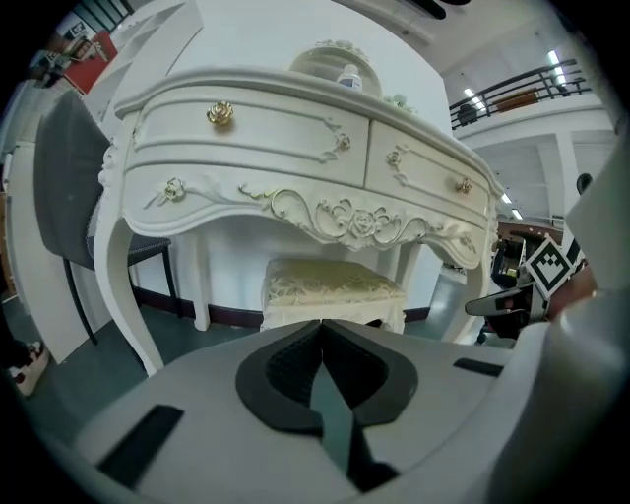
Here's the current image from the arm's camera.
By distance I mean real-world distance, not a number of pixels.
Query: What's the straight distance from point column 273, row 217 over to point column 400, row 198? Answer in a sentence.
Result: The actual distance between point column 273, row 217 and point column 400, row 198 is close to 18 cm.
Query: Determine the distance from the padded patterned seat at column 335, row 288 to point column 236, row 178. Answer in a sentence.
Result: The padded patterned seat at column 335, row 288 and point column 236, row 178 sit about 26 cm from each other.
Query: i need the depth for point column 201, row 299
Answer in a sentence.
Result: Along the camera's viewing axis, point column 201, row 299 is 48 cm out.
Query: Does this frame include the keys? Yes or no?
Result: No.
